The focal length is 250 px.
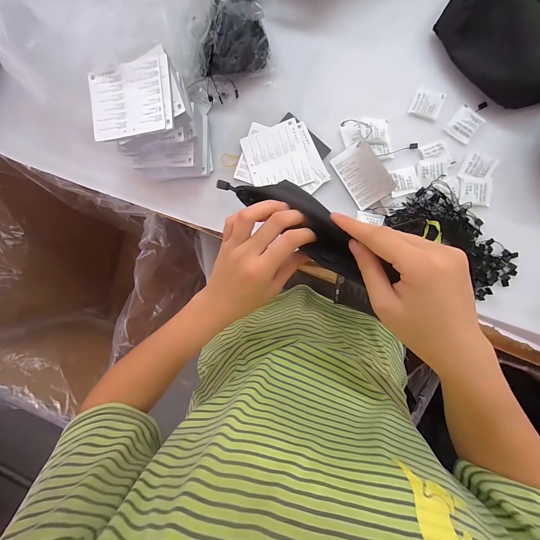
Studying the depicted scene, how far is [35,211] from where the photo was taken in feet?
2.341

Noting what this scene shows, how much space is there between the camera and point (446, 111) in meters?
0.347

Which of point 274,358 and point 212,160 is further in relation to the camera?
point 212,160

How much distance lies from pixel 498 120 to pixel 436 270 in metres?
0.343

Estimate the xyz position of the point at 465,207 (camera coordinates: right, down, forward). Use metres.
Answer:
(0.268, -0.086, 0.337)

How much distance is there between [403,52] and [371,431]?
48.9 centimetres

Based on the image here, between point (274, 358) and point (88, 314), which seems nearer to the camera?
point (274, 358)

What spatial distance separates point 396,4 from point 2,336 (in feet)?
4.010

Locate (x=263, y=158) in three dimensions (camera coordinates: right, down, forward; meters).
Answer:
(-0.010, -0.172, 0.382)

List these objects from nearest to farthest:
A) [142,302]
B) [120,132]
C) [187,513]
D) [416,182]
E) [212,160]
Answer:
[187,513], [120,132], [416,182], [212,160], [142,302]

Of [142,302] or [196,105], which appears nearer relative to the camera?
[196,105]

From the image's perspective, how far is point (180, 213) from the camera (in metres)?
0.426

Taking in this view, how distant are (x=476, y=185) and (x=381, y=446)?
0.356 metres

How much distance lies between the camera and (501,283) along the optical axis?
344mm

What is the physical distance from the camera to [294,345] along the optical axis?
0.301 metres

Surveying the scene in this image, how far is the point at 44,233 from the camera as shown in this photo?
74.3 cm

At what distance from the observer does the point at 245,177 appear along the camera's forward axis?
0.389 metres

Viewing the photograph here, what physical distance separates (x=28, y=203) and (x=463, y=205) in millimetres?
1021

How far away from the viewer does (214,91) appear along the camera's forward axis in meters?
0.379

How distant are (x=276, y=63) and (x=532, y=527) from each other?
1.889 ft

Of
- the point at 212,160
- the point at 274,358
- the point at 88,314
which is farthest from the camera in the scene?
the point at 88,314

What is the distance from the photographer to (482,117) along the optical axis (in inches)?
13.43

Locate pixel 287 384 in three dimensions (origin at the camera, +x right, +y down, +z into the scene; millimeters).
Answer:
(19, 127, 272)
